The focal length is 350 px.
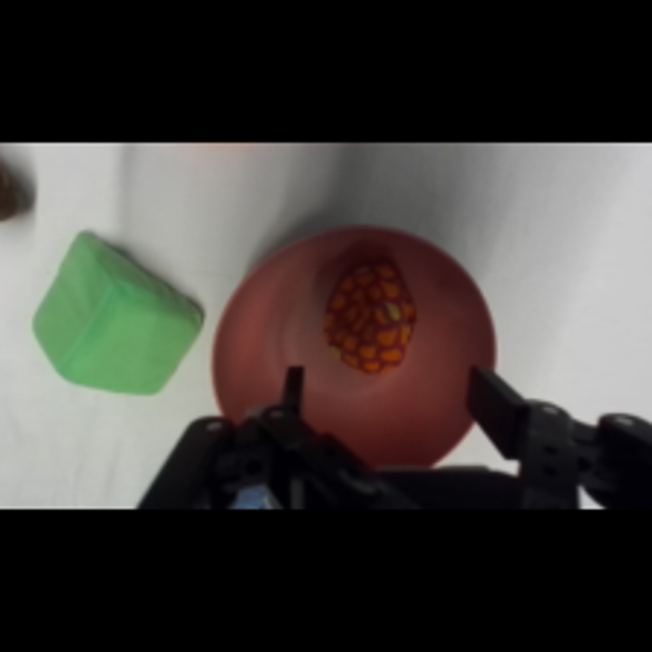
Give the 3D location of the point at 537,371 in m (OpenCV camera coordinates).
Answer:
(0.173, 0.034, 0.291)

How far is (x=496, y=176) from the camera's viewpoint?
0.248 meters

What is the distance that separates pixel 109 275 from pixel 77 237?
4.8 cm

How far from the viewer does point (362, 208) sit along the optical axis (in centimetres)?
24.7

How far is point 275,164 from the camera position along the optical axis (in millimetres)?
236

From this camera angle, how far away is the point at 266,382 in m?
0.254

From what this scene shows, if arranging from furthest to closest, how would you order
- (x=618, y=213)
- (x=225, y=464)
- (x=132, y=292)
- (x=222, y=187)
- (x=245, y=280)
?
(x=618, y=213), (x=222, y=187), (x=132, y=292), (x=245, y=280), (x=225, y=464)

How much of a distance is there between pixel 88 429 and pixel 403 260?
26.9 centimetres

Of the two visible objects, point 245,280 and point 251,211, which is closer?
point 245,280

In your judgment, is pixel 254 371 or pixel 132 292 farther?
pixel 254 371

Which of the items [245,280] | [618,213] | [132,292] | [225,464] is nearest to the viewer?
[225,464]

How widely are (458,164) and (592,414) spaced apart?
243mm

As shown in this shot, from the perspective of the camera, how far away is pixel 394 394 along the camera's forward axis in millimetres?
276

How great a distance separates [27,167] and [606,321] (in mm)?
433

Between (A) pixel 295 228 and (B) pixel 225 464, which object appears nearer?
(B) pixel 225 464

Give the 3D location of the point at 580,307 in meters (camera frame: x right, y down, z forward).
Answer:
(0.201, -0.019, 0.279)

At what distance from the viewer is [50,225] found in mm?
236

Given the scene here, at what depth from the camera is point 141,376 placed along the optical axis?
243mm

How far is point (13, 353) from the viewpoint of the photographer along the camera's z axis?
256 mm

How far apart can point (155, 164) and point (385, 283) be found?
6.69 inches

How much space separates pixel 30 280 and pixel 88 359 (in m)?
0.084

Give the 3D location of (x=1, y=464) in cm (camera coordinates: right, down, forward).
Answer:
(-25.7, 10.6, 27.7)

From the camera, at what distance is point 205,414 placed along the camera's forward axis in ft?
0.915
